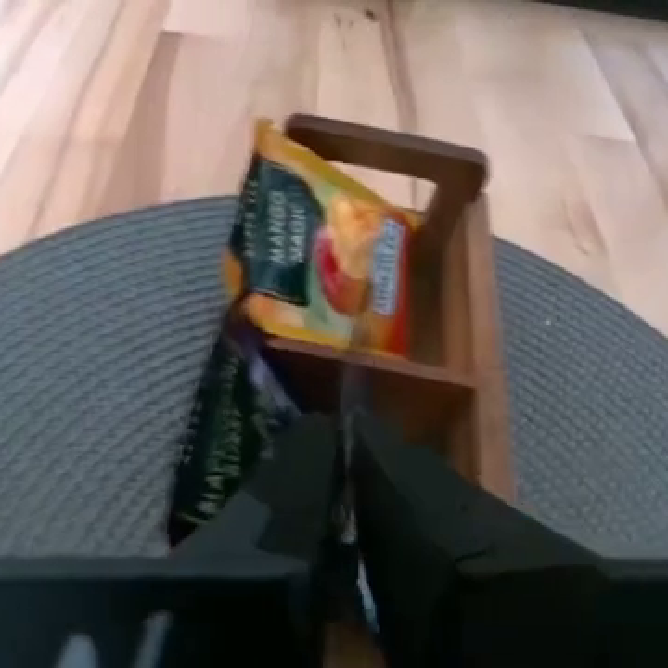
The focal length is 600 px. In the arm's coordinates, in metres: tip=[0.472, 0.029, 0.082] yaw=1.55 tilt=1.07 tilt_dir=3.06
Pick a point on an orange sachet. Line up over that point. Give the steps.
Orange sachet: pixel (321, 262)
Going straight down, the gripper lands at: (294, 592)
Offset right in the picture ≈ 0.002 m
Offset up in the picture ≈ 0.077 m
Picture right, in the arm's axes = (cos(yaw), sin(yaw)) = (cos(1.55), sin(1.55)) = (0.021, 1.000)
Picture up, in the arm's axes = (-sin(yaw), cos(yaw)) = (-1.000, 0.021)
Move = offset right × picture right + offset up × picture up = 0.002 × (0.021, 1.000) + 0.077 × (-1.000, 0.021) = (-0.077, 0.004) m
Goal = tip + move = (0.472, 0.029) + (-0.077, 0.004) = (0.395, 0.033) m
Length of the move = √((-0.077)² + 0.004²) = 0.077 m
Lined up before the move (within 0.02 m)? 0.077 ≥ 0.02, so no
